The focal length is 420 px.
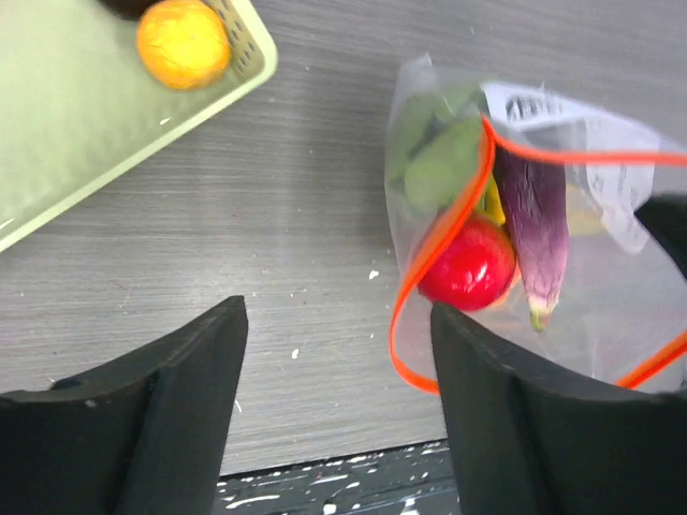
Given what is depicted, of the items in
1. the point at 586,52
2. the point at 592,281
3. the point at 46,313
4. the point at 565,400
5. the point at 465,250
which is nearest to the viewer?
the point at 565,400

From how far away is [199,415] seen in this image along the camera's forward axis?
9.9 cm

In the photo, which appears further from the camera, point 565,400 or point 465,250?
point 465,250

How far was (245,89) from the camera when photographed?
0.891ft

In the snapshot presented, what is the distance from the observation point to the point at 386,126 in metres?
0.397

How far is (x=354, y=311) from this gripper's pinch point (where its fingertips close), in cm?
26.8

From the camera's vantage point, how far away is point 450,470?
0.489 metres

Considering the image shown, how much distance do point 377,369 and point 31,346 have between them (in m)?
0.302

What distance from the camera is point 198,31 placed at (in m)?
0.277

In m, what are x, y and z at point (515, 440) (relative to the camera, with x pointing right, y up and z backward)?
(0.031, -0.033, -0.076)

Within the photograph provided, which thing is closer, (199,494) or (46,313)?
(199,494)

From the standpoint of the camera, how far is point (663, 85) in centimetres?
51.3

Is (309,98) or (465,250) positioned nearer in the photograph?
(465,250)

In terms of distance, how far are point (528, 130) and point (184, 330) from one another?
15.6 cm

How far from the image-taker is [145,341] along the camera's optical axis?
352 mm

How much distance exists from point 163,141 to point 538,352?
46.7 centimetres

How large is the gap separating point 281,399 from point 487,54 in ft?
1.309

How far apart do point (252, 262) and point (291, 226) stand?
47 millimetres

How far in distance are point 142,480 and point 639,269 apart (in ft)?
2.095

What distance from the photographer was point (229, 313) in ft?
0.412

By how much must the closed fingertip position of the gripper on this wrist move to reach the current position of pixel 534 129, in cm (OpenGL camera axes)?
(8.3, 7.2, -2.9)

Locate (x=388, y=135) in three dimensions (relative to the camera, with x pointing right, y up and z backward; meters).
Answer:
(0.040, 0.111, -0.378)

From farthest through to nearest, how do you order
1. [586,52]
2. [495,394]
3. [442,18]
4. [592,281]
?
[592,281] → [586,52] → [442,18] → [495,394]

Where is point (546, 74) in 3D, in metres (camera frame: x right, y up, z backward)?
(0.219, 0.200, -0.450)

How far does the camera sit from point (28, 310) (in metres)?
0.319

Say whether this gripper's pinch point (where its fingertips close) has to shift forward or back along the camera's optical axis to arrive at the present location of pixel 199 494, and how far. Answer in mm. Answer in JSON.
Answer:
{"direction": "back", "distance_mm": 49}

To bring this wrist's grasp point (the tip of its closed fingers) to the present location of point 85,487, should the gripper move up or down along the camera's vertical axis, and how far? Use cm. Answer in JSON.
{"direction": "down", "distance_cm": 1.7}
